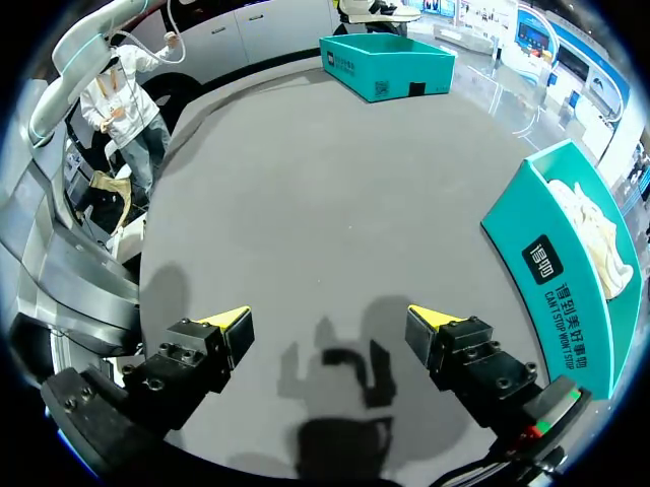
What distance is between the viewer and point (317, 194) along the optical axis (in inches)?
13.50

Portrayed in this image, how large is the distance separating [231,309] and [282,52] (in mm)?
2639

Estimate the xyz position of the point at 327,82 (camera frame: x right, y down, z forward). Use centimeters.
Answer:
(-0.7, -48.9, 57.6)

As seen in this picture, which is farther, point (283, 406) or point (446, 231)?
point (446, 231)

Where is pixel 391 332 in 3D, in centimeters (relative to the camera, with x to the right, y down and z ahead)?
(7.3, 11.7, 23.0)

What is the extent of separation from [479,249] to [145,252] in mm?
615

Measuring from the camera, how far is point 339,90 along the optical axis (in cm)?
53.1

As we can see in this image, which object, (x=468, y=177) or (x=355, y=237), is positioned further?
(x=468, y=177)

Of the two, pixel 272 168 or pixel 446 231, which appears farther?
pixel 272 168

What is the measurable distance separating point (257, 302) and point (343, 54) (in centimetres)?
64.0

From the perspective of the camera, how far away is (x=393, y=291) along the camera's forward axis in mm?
254

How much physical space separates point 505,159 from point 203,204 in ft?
2.13

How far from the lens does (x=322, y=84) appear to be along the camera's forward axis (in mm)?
570

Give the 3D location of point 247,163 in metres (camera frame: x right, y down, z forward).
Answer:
(-0.170, -0.144, 0.407)

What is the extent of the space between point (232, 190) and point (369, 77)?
40.7 centimetres

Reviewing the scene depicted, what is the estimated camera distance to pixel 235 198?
36.3 cm

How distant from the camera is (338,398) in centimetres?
19.7

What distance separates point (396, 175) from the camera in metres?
0.34

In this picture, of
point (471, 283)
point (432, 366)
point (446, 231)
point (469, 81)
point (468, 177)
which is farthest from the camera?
point (469, 81)

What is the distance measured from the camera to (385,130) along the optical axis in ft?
1.35

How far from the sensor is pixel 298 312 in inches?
10.03

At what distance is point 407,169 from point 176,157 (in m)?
0.61

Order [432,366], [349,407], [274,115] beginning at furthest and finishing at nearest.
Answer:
[274,115] > [349,407] > [432,366]
